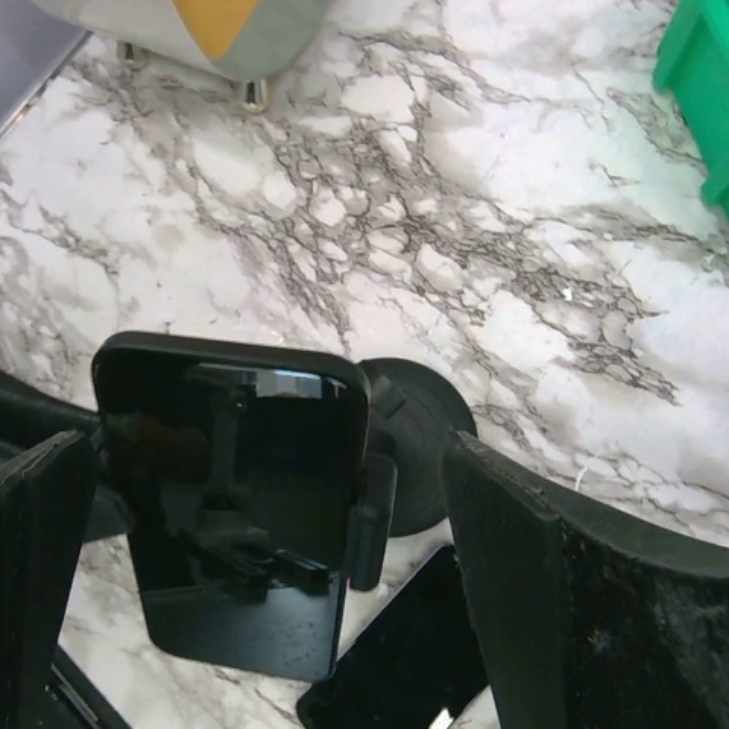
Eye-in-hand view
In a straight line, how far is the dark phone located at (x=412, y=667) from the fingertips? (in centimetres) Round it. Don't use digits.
Twenty-six centimetres
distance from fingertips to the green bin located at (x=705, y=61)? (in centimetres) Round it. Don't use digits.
Thirty-eight centimetres
